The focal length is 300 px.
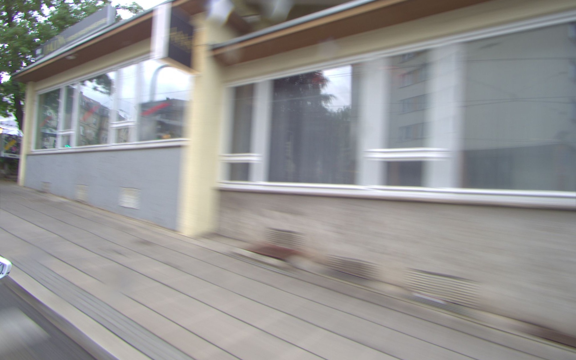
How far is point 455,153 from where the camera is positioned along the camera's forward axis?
455 cm

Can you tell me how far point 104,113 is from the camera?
9543 mm

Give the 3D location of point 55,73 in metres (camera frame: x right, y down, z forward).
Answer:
(-8.07, -3.81, 10.20)

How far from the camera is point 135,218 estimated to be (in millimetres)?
7382

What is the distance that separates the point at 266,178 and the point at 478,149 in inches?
154

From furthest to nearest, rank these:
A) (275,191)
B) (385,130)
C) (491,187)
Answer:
1. (275,191)
2. (385,130)
3. (491,187)

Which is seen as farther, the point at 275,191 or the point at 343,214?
the point at 275,191

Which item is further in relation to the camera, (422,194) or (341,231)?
(341,231)

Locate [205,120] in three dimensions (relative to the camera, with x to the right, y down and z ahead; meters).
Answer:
(-1.81, -1.40, 6.35)

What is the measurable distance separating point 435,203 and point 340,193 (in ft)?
4.90

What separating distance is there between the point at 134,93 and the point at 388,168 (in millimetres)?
7274

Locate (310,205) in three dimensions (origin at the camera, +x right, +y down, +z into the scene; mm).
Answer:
(394, 299, 5375)

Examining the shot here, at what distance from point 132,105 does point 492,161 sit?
28.9ft

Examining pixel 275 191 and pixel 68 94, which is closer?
pixel 275 191

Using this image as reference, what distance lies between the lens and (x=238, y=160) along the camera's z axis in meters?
6.52

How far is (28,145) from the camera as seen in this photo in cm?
1145

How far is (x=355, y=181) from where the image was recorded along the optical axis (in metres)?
5.45

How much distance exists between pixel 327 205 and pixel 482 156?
2453mm

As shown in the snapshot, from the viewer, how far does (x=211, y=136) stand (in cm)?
652

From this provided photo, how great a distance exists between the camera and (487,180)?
168 inches

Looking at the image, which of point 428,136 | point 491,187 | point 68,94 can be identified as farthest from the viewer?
point 68,94

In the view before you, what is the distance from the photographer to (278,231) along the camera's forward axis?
572cm

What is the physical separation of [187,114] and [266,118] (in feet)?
7.53
